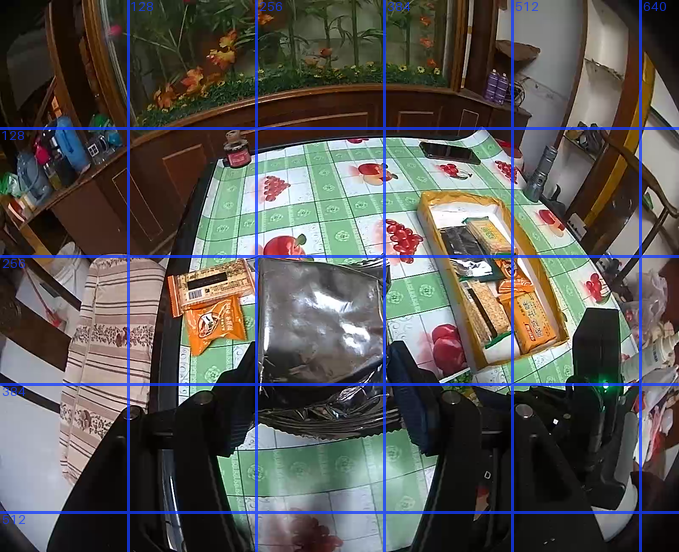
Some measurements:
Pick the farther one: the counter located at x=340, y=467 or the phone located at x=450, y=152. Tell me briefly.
The farther one is the phone.
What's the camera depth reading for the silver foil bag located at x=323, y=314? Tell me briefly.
Approximately 10.8 centimeters.
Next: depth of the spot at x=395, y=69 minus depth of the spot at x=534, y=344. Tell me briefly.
75.4 centimeters more distance.
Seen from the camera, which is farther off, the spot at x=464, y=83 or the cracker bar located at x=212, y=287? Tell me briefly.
I think the spot at x=464, y=83.
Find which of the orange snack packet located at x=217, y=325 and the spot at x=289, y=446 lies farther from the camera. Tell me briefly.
The orange snack packet located at x=217, y=325 is more distant.
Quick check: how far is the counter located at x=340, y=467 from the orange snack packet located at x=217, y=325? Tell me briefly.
Just about 22.2 centimeters.
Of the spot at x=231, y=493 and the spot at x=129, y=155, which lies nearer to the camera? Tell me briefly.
That's the spot at x=231, y=493.
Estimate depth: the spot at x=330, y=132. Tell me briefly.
Approximately 120.9 centimeters.
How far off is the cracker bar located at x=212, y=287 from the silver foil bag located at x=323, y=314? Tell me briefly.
About 27.2 centimeters apart.
